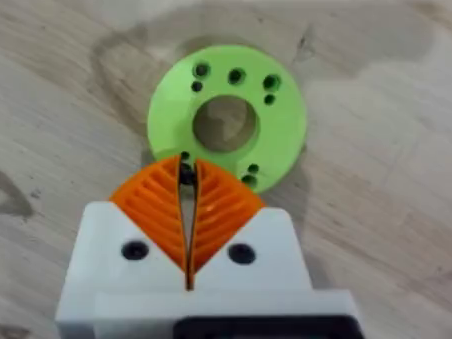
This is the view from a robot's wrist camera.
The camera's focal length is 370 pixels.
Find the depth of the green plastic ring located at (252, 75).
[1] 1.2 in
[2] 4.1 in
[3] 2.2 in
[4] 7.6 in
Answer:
4
